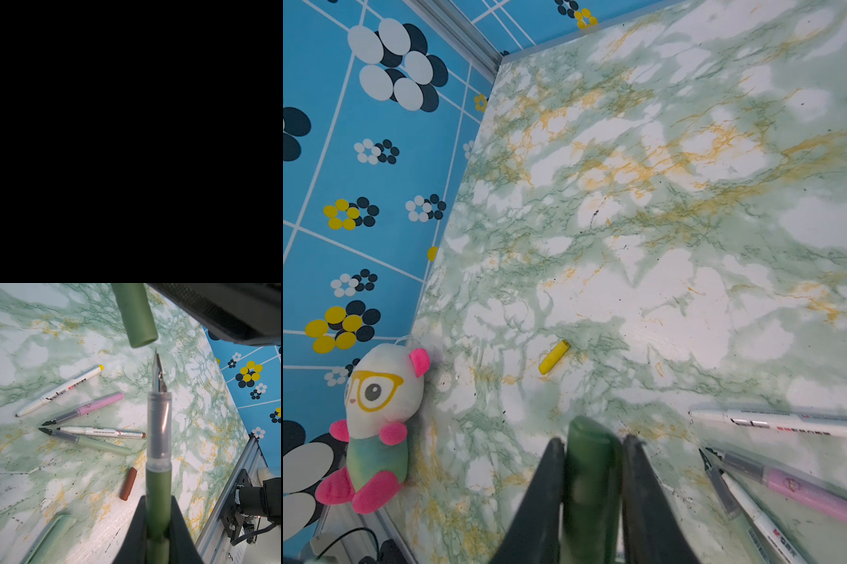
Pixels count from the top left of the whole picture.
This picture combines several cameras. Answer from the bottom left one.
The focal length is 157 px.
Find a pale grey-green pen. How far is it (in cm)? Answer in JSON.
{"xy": [98, 443], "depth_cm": 21.4}
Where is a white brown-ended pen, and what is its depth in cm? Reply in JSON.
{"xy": [104, 432], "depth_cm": 22.7}
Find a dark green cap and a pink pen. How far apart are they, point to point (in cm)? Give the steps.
Dark green cap: at (136, 314), depth ~ 6.2 cm
Pink pen: at (90, 406), depth ~ 21.9 cm
Difference across the image ~ 8.6 cm
Depth difference = 21.9 - 6.2 = 15.7 cm
Distance = sqrt(difference across the image**2 + depth difference**2) = sqrt(8.6**2 + 15.7**2) = 17.9 cm
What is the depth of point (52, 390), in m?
0.203
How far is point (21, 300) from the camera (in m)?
0.207
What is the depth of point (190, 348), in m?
0.494
